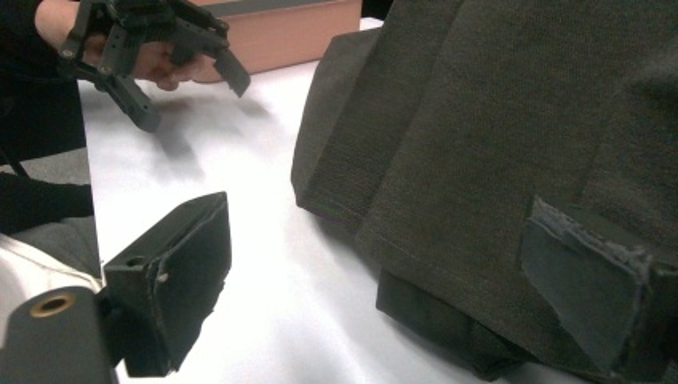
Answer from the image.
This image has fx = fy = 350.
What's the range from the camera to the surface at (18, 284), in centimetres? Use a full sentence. From the lens, the surface at (18, 284) is about 23.0 cm away.
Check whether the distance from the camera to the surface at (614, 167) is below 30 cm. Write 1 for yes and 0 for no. 1
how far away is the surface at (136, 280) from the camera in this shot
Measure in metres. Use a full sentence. From the viewpoint of this photo, the surface at (136, 280) is 0.062 m away.
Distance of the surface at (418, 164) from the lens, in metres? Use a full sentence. Along the camera's viewing axis, the surface at (418, 164) is 0.161 m out.
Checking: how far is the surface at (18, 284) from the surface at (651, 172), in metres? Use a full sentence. The straight-line distance between the surface at (18, 284) and the surface at (651, 172) is 0.345 m.
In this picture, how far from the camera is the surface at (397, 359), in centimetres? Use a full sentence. Relative to the camera, the surface at (397, 359) sits at a depth of 16.4 cm.
